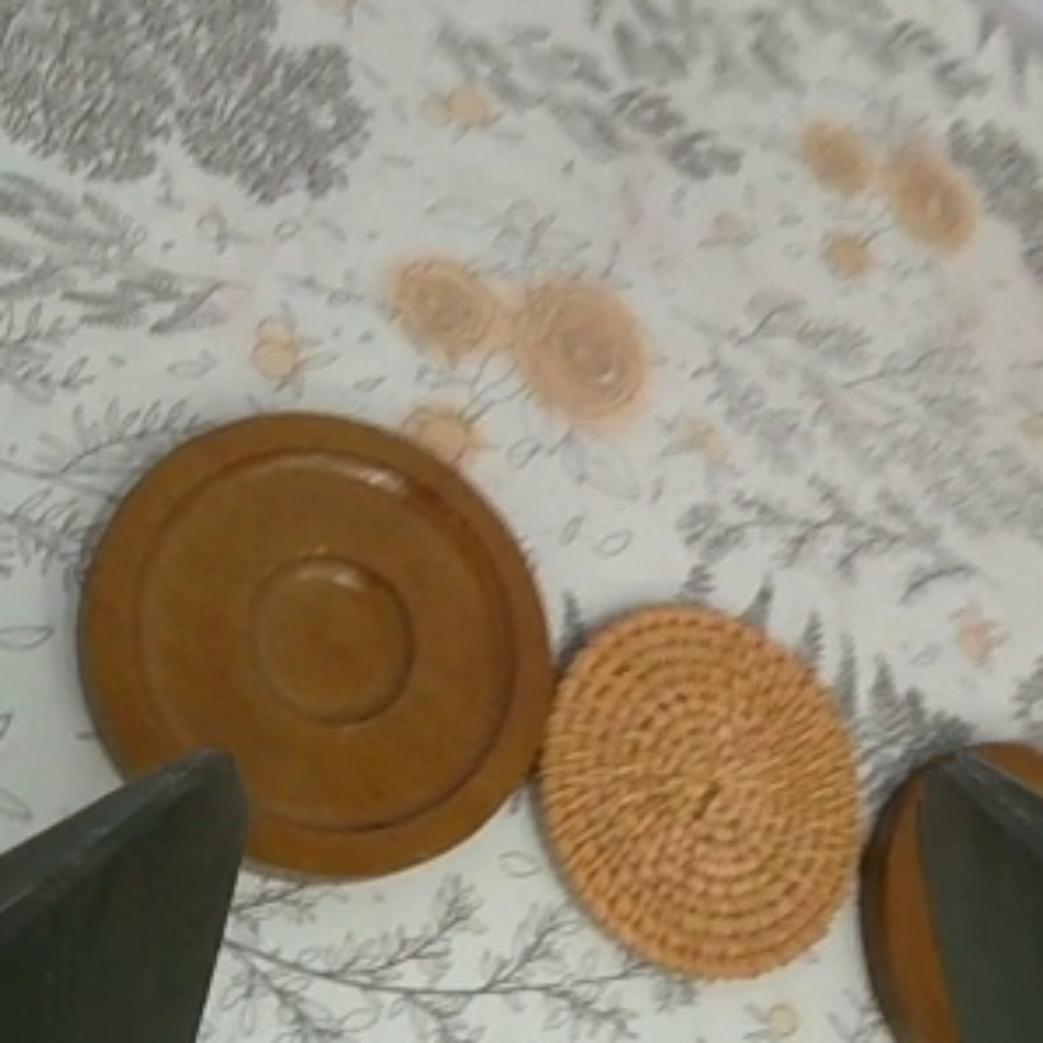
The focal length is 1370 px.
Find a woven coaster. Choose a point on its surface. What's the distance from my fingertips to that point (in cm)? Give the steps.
Where the fingertips would meet: pixel (576, 784), depth ≈ 14.9 cm
Woven coaster: pixel (698, 771), depth ≈ 35.1 cm
Ahead = object depth - fingertip depth = 35.1 - 14.9 = 20.2 cm
Right of the fingertips ≈ 2.6 cm
Down from the fingertips ≈ 2.2 cm
Total distance = √(ahead² + right² + down²) = √(20.2² + 2.6² + 2.2²) = 20.5 cm
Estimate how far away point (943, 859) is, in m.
0.15
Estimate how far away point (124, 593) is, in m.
0.29
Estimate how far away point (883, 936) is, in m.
0.36
